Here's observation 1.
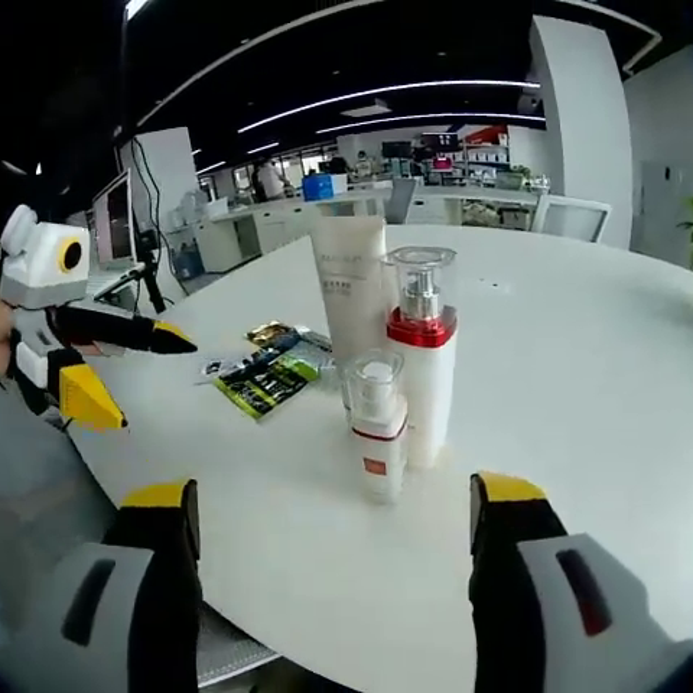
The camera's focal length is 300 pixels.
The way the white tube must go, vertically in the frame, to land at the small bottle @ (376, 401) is down.
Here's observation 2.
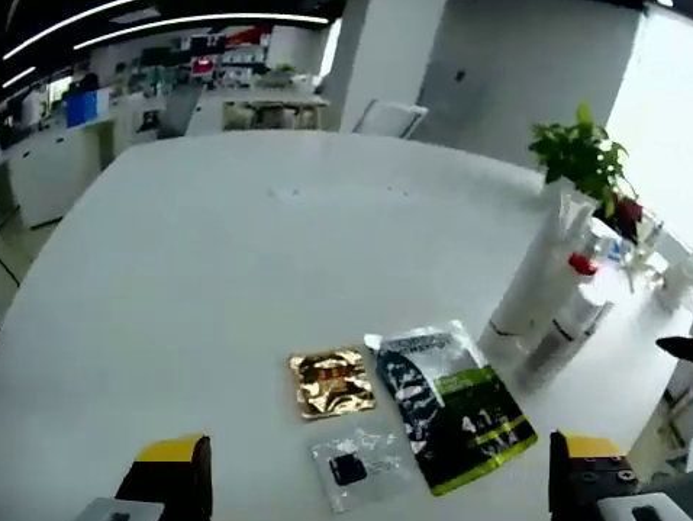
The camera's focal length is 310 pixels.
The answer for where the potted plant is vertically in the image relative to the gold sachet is up.
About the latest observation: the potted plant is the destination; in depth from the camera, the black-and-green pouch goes farther
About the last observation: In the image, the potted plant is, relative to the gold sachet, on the right.
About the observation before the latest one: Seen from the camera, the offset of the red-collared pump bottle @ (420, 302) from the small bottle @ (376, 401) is 3 centimetres to the right, 5 centimetres up and 1 centimetre forward.
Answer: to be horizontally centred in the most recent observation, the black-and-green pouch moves left.
